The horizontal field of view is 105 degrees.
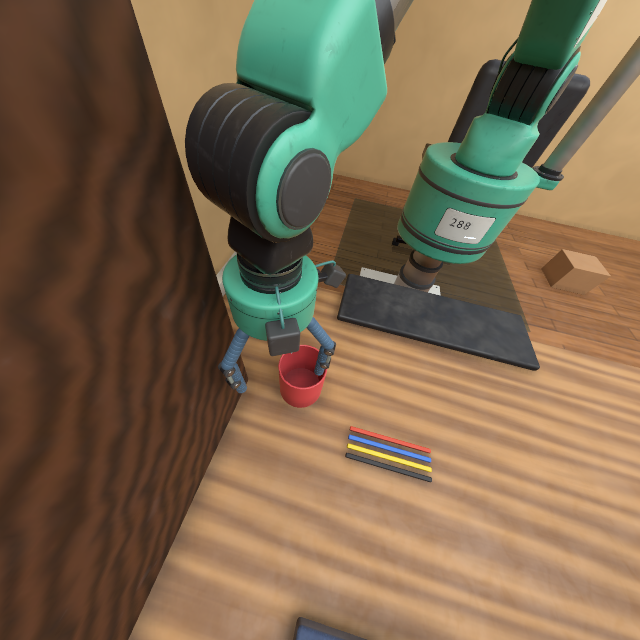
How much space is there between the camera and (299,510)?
15.55 inches

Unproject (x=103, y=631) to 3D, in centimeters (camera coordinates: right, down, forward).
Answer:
(-22.2, 31.9, 24.7)

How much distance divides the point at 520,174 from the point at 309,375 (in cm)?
84.5

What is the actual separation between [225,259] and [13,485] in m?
1.68

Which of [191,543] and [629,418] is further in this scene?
[629,418]

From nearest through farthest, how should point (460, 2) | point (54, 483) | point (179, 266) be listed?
point (54, 483) → point (179, 266) → point (460, 2)

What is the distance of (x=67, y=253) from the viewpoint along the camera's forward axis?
0.13 m

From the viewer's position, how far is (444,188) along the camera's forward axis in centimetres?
70.3

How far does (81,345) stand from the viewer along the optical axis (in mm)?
151

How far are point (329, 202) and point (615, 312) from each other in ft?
8.78

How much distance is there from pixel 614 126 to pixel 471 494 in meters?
3.61

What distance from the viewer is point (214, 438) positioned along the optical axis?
41.3 cm

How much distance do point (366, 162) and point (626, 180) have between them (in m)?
2.62

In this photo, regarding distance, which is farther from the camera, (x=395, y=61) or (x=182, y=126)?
(x=395, y=61)

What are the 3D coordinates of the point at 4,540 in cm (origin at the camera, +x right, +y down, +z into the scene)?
(-17.9, 12.5, 13.7)

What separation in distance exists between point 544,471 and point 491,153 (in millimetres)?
760

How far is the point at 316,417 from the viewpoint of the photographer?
1.597 ft

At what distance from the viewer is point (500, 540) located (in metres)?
0.40

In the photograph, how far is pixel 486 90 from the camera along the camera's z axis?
116.6cm

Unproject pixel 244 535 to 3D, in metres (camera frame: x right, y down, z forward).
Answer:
(-0.116, 0.330, 0.370)

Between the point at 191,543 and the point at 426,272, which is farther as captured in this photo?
the point at 426,272

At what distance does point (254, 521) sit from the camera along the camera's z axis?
14.99 inches

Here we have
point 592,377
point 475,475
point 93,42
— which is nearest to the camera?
point 93,42
